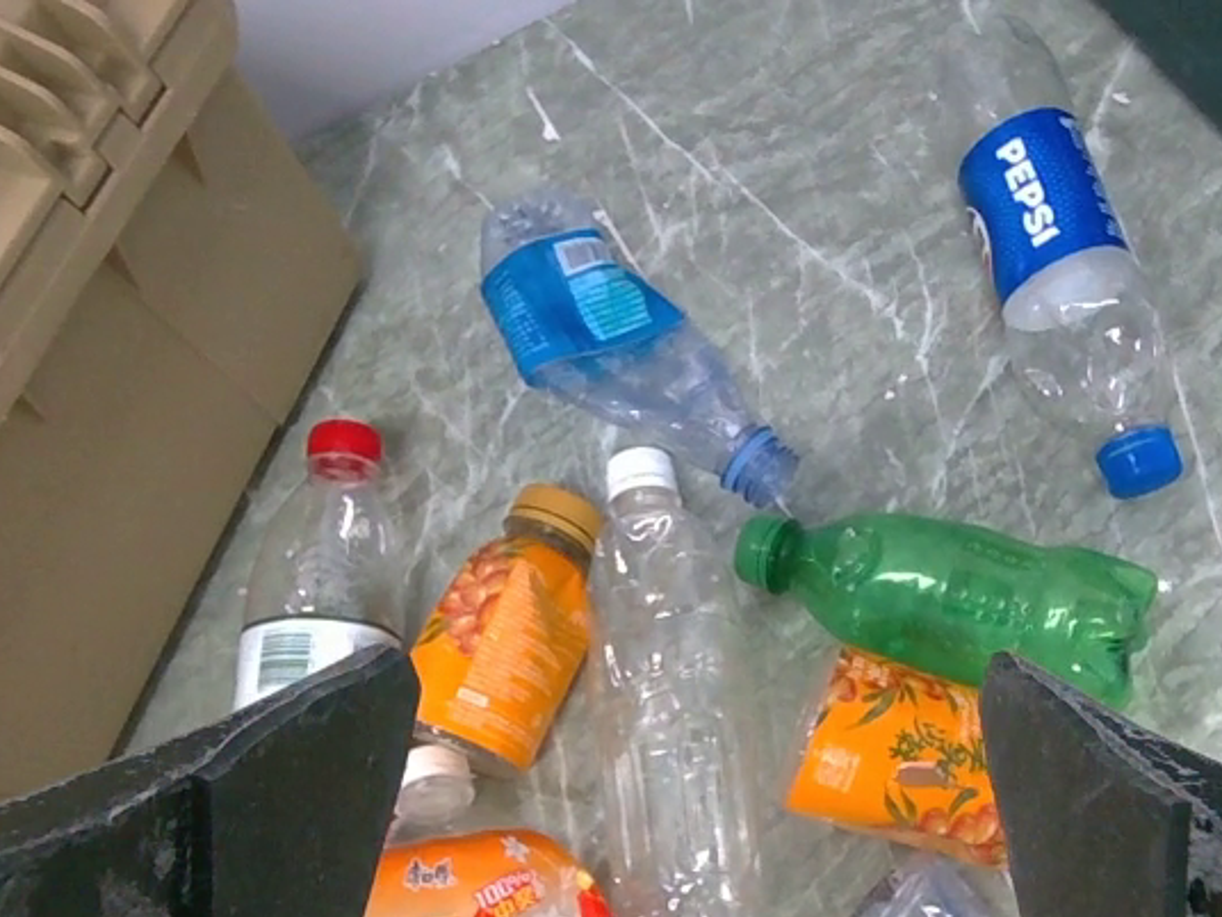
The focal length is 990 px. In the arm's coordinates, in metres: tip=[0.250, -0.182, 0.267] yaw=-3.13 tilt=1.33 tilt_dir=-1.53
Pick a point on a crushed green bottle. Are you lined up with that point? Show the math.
Crushed green bottle: pixel (933, 591)
Going straight down, the gripper lands at: (808, 881)
Gap right in the picture ≈ 0.051 m
Gap up in the picture ≈ 0.092 m
Picture right, in the arm's axes = (cos(yaw), sin(yaw)) = (cos(-3.13), sin(-3.13)) = (-1.000, -0.012)
Picture up, in the arm's axes = (-sin(yaw), cos(yaw)) = (0.012, -1.000)
Move = gap right * picture right + gap up * picture up = 0.051 * (-1.000, -0.012) + 0.092 * (0.012, -1.000) = (-0.050, -0.093) m
Goal = tip + move = (0.250, -0.182) + (-0.050, -0.093) = (0.200, -0.275) m
Length of the move = sqrt((-0.050)^2 + (-0.093)^2) = 0.106 m
Lined up (within 0.02 m)? 0.106 >= 0.02, so no
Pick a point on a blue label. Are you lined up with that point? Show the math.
Blue label: pixel (1029, 176)
Going straight down, the gripper lands at: (808, 881)
Gap right in the picture ≈ 0.105 m
Gap up in the picture ≈ 0.278 m
Picture right, in the arm's axes = (cos(yaw), sin(yaw)) = (cos(-3.13), sin(-3.13)) = (-1.000, -0.012)
Picture up, in the arm's axes = (-sin(yaw), cos(yaw)) = (0.012, -1.000)
Move = gap right * picture right + gap up * picture up = 0.105 * (-1.000, -0.012) + 0.278 * (0.012, -1.000) = (-0.102, -0.279) m
Goal = tip + move = (0.250, -0.182) + (-0.102, -0.279) = (0.148, -0.461) m
Length of the move = sqrt((-0.102)^2 + (-0.279)^2) = 0.297 m
Lined up (within 0.02 m)? 0.297 >= 0.02, so no
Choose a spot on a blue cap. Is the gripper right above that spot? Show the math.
Blue cap: pixel (1143, 466)
Going straight down, the gripper lands at: (808, 881)
Gap right in the picture ≈ 0.139 m
Gap up in the picture ≈ 0.151 m
Picture right, in the arm's axes = (cos(yaw), sin(yaw)) = (cos(-3.13), sin(-3.13)) = (-1.000, -0.012)
Picture up, in the arm's axes = (-sin(yaw), cos(yaw)) = (0.012, -1.000)
Move = gap right * picture right + gap up * picture up = 0.139 * (-1.000, -0.012) + 0.151 * (0.012, -1.000) = (-0.137, -0.153) m
Goal = tip + move = (0.250, -0.182) + (-0.137, -0.153) = (0.113, -0.335) m
Length of the move = sqrt((-0.137)^2 + (-0.153)^2) = 0.205 m
Lined up (within 0.02 m)? 0.205 >= 0.02, so no
